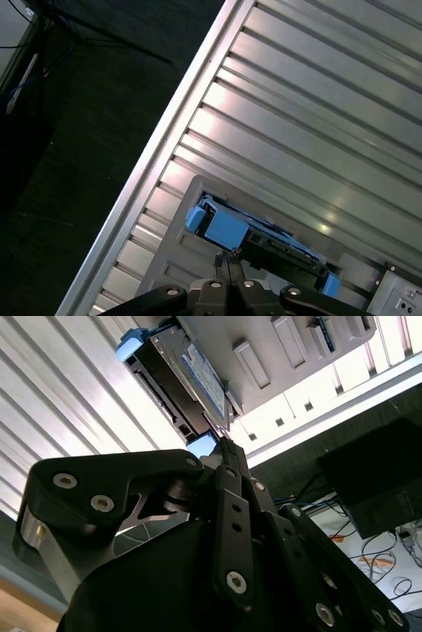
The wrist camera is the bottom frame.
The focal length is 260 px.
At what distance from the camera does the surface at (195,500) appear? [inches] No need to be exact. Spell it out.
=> Four inches.
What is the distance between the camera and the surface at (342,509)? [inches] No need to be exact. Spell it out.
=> Forty-five inches.
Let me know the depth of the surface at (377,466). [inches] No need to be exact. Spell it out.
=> Forty-one inches.
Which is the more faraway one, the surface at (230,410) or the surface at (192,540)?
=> The surface at (230,410).
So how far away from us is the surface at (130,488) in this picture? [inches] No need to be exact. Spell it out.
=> Four inches.
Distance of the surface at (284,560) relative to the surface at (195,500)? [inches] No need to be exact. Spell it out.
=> Two inches.
